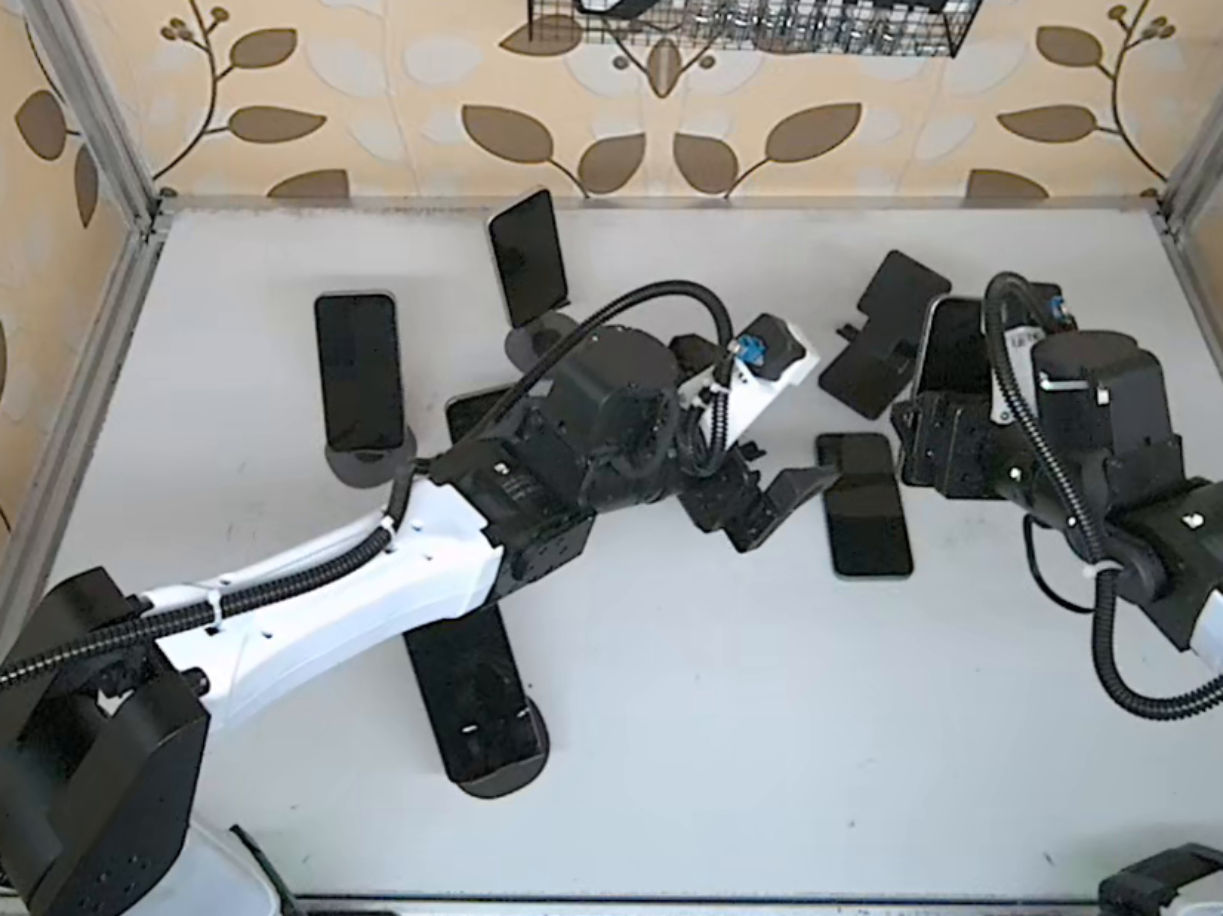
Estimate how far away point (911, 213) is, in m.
1.23
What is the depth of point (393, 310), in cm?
93.8
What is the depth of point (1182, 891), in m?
0.65
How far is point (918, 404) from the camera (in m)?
0.76
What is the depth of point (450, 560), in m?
0.55
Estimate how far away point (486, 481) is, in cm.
60.6
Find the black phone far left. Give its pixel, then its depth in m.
(363, 391), 0.948 m
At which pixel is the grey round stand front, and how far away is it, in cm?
(505, 779), 78.7 cm
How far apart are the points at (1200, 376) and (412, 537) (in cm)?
87.8
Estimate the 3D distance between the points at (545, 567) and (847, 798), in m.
0.39
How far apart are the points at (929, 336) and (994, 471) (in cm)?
11.8
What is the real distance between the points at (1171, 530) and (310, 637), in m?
0.43
